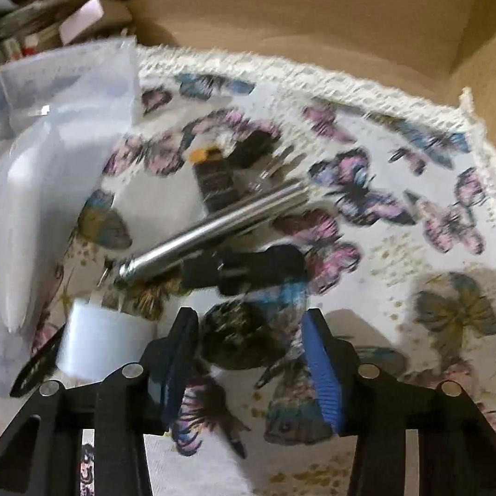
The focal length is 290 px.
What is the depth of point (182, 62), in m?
0.257
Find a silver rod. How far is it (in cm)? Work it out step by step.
Position in the image: (254, 210)
Opposite edges: (116, 277), (307, 185)
Size in pixels = √((307 - 116)² + (277 - 185)²) = 212 px
Actual size ≈ 10.8 cm
Distance = focal length · actual size / size in pixels = 290 · 10.8 / 212 = 14.8 cm
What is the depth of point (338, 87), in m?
0.253
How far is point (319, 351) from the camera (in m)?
0.090
